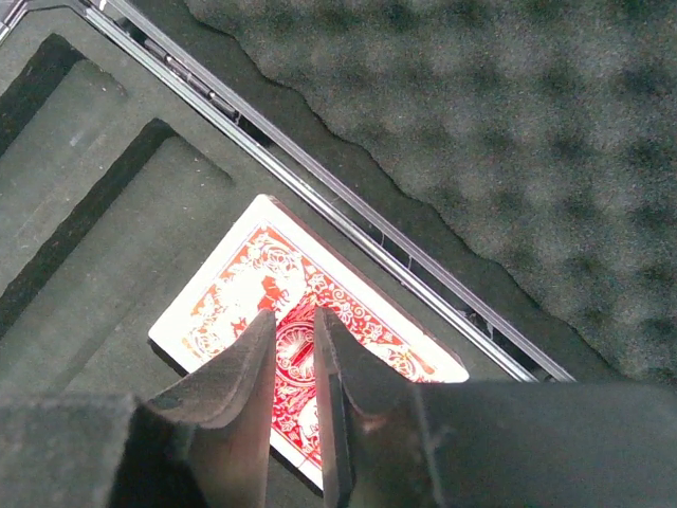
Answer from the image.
Q: How far away from the viewer does point x=88, y=214 sit? Roughly is fine. Spell it out.
A: One hundred seventy-three millimetres
Q: Where along the depth axis is the case at x=62, y=243, counting from the camera? Roughly is fine. Spell it out.
A: One hundred seventy-two millimetres
Q: Ranking point x=523, y=144 and point x=368, y=358 by distance from the camera, which comes out farther?
A: Point x=523, y=144
Q: Point to the red-backed card deck.
A: x=237, y=280
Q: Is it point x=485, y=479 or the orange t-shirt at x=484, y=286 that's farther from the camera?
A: Not in view
Q: Find the distance between the foam-lined lid at x=538, y=128 and the camera. Roughly is fine. Spell it out.
A: One hundred forty-one millimetres
